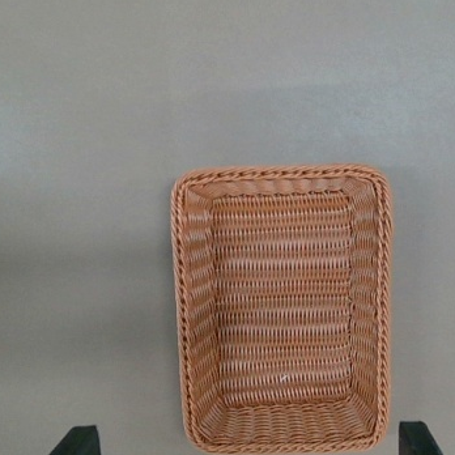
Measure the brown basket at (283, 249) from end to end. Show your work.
Physical size: about 32.8 cm
Opposite edges: (280, 167), (287, 451)
Apparent size = sqrt((287 - 280)^2 + (451 - 167)^2) = 284 px
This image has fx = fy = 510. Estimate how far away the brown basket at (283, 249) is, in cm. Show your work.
Depth = focal length * physical size / apparent size = 510 * 32.8 / 284 = 58.9 cm
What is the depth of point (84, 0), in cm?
57.8
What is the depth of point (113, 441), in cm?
66.0
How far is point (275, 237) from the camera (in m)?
0.614
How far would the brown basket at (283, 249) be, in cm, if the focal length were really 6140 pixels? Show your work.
Depth = focal length * physical size / apparent size = 6140 * 32.8 / 284 = 709.1 cm
